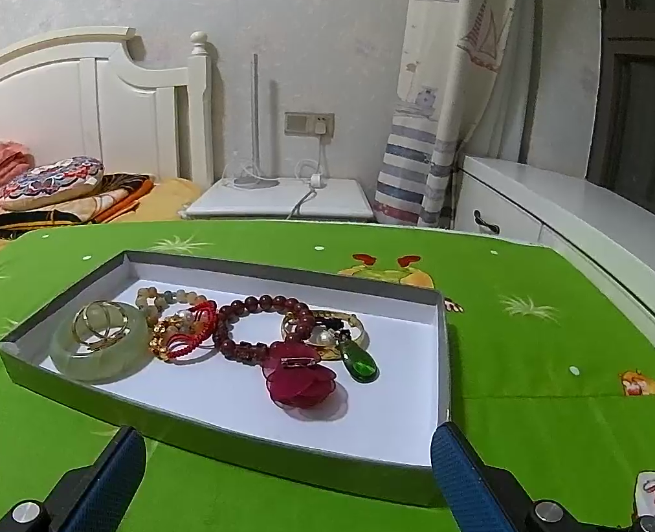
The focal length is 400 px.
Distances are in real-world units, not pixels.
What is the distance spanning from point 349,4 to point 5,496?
1.526 meters

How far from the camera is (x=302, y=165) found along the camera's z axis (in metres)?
1.454

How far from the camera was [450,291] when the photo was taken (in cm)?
37.6

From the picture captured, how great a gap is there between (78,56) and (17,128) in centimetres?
43.0

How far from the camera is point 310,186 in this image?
132.3 cm

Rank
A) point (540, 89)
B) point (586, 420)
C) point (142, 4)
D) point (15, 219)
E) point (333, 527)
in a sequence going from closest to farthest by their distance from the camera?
point (333, 527) → point (586, 420) → point (540, 89) → point (15, 219) → point (142, 4)

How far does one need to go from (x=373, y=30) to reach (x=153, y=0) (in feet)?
2.649

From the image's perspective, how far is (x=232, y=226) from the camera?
506 millimetres

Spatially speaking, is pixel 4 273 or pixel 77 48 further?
pixel 77 48

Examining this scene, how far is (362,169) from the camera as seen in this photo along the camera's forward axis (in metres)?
1.467

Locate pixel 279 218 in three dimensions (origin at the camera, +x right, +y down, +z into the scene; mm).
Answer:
(-127, -130, 1079)

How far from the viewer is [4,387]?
211 mm

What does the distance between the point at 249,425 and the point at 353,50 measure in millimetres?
1381

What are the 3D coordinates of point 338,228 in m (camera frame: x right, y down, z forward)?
(0.015, -0.049, 0.514)

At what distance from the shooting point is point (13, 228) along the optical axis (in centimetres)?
95.1

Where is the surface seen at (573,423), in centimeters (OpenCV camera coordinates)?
(17.3, 10.0, 22.2)

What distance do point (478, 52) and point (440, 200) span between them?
1.279 feet

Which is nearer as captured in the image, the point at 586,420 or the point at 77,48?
the point at 586,420

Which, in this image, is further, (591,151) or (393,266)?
(591,151)

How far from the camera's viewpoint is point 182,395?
0.229 metres

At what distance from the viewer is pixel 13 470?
155mm

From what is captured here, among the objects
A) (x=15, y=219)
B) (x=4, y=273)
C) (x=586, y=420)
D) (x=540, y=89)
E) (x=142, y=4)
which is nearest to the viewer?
(x=586, y=420)

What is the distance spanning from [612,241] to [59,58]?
1.763m
